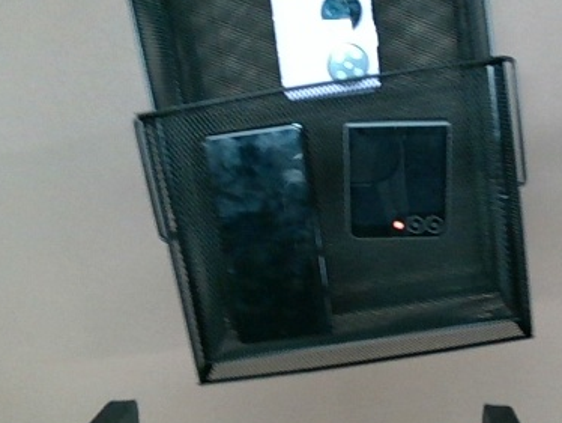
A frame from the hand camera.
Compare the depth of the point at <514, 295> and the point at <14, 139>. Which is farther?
point at <14, 139>
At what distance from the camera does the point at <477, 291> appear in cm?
51.6
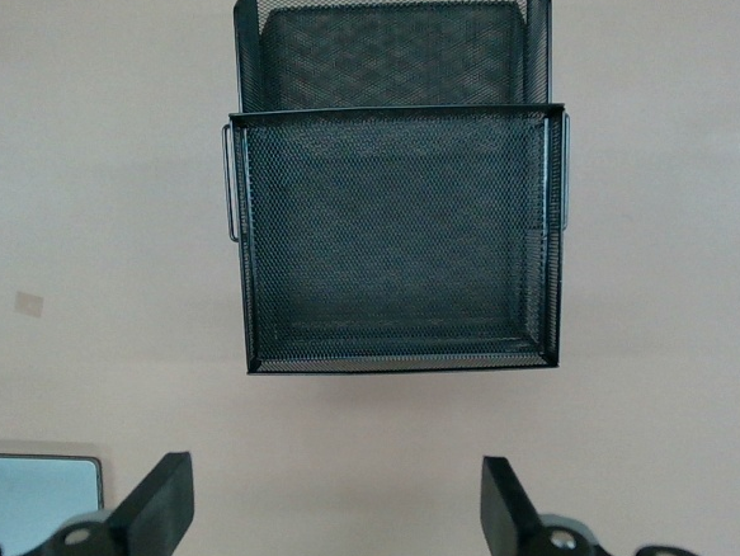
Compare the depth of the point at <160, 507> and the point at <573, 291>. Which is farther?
point at <573, 291>
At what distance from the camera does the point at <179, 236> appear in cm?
53.2
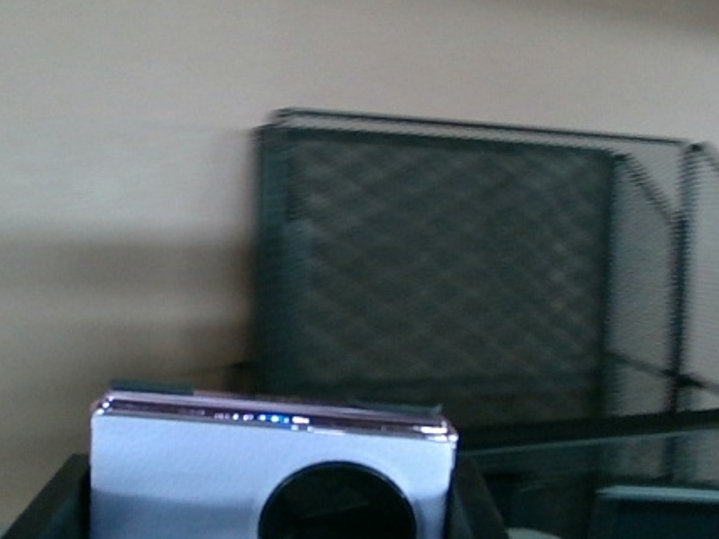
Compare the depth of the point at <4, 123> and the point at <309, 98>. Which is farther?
point at <309, 98>
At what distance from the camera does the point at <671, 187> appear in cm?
40.2
